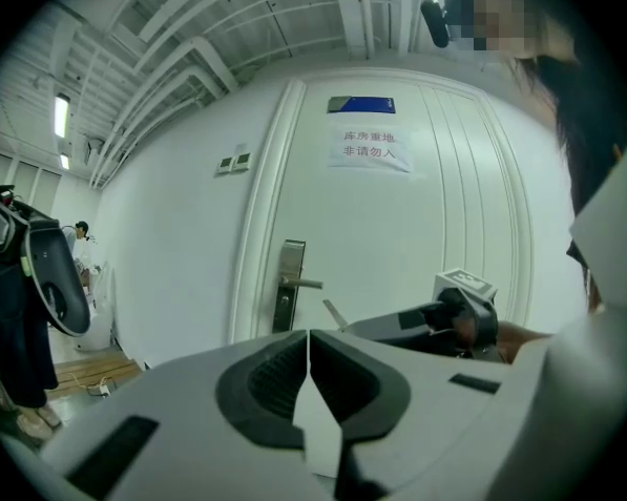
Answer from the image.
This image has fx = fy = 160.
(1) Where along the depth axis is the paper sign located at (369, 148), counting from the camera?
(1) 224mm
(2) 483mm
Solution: (2)
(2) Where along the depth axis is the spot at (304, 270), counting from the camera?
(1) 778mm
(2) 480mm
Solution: (2)
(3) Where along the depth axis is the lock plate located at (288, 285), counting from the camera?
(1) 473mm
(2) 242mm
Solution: (1)
